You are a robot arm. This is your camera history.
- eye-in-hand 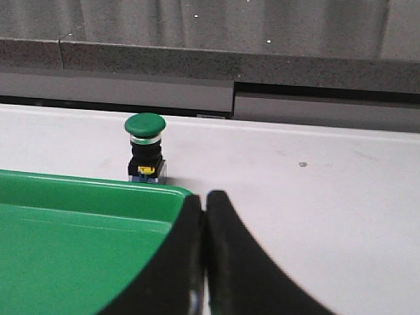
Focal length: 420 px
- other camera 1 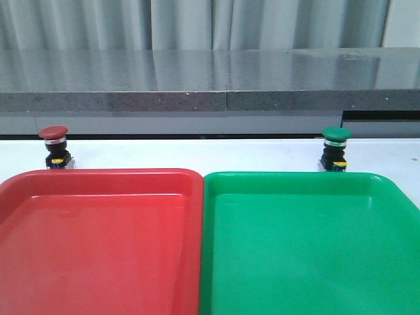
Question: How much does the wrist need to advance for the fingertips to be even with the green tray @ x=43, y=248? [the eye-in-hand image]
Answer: around 189 millimetres

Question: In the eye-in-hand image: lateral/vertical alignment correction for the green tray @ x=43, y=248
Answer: 136 millimetres left; 159 millimetres down

